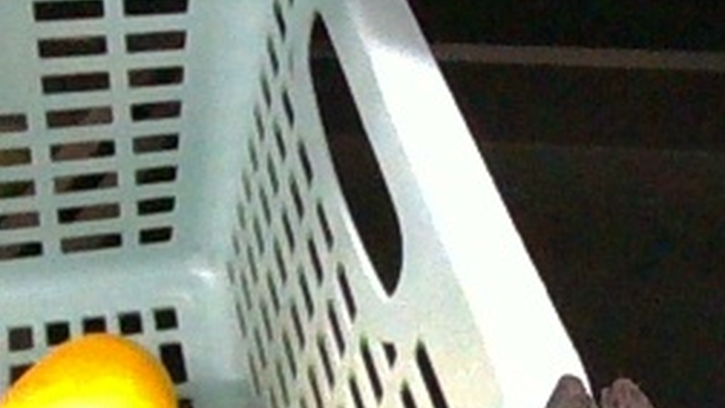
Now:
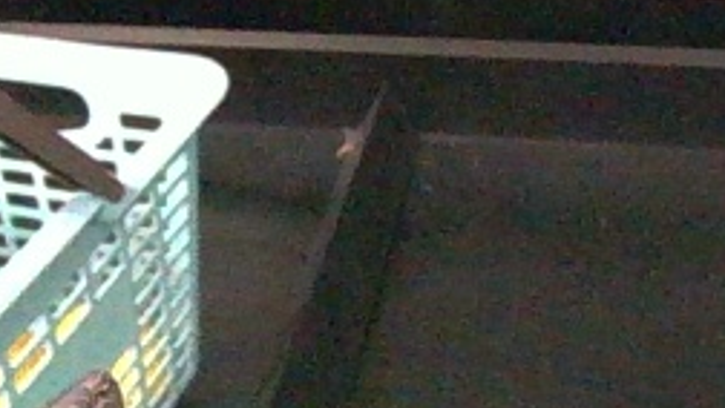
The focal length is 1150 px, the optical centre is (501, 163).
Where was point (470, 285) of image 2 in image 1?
hidden
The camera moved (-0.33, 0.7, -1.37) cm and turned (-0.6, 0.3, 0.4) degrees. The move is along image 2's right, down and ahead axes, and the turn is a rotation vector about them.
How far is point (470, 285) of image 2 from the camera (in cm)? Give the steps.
Same point in image 1: hidden, so can't triangulate
Depth ≈ 74.0 cm
